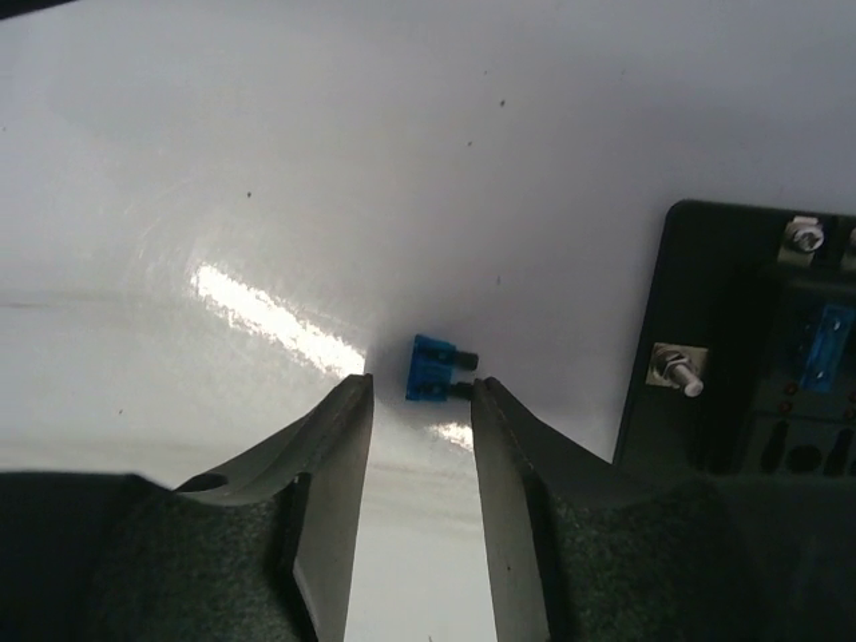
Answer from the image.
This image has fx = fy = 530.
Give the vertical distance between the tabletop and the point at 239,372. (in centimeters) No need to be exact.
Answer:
0 cm.
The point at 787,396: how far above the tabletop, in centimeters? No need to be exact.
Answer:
2 cm.
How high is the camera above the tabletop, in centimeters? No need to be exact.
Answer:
14 cm.
